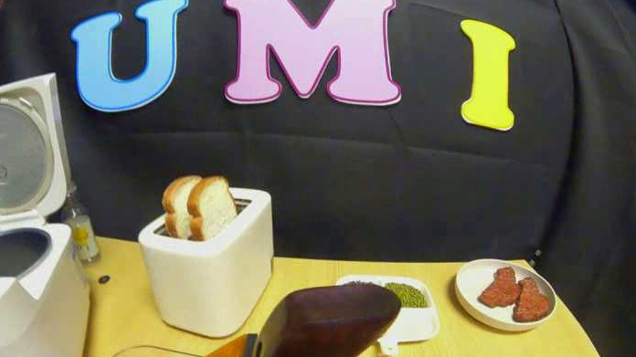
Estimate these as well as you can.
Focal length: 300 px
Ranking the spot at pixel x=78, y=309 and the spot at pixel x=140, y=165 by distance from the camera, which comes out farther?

spot at pixel x=140, y=165

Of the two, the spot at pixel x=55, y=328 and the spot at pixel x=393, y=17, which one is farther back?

spot at pixel x=393, y=17

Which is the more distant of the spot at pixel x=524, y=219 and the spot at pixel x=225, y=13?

spot at pixel x=524, y=219

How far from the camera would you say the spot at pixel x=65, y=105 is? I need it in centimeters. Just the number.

51.0

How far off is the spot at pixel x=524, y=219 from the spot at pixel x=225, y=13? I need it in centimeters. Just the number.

91.7

